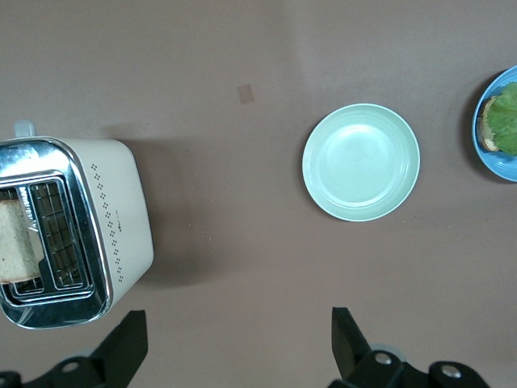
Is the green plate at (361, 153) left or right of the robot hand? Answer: right
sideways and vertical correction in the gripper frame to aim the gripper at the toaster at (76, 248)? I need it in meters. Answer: left by 0.225 m, down by 0.023 m
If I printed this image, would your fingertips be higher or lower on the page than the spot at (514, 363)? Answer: higher
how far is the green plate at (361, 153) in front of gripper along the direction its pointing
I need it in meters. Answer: around 0.390 m
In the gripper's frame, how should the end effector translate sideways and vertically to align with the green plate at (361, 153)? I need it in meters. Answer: right by 0.184 m, up by 0.104 m
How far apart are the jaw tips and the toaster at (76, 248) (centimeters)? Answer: around 32.2 cm
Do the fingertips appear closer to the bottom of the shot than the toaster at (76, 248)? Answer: yes
